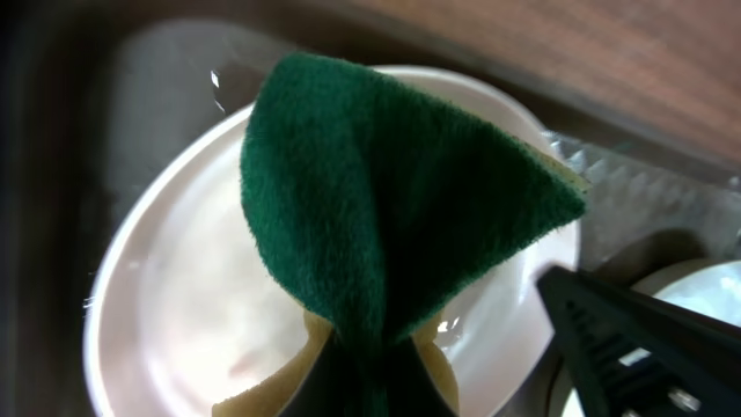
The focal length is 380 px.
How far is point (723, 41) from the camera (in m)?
0.185
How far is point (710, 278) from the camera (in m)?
0.240
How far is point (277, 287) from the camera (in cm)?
14.0
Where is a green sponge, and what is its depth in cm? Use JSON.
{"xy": [400, 196], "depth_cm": 7.8}
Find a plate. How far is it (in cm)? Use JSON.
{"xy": [193, 324], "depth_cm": 13.4}
